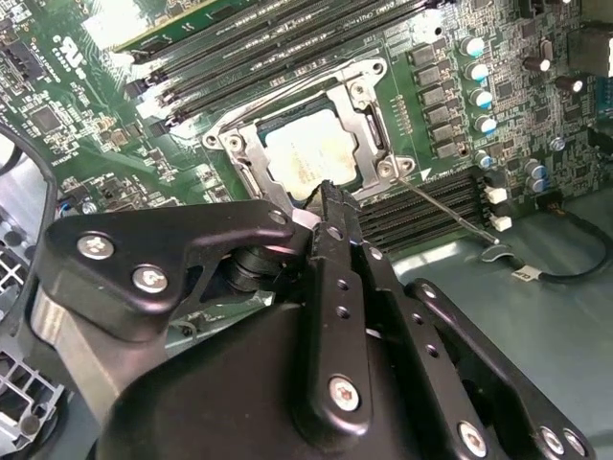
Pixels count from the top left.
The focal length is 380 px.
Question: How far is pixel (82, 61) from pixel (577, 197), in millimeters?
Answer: About 285 millimeters

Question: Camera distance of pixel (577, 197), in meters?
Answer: About 0.229 meters

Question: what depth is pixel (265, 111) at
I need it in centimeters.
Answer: About 19.5 centimeters

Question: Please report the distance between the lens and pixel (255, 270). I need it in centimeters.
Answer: About 10.7 centimeters

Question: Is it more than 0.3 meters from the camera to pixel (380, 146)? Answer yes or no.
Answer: No

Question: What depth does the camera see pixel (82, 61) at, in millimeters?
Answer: About 183 millimeters

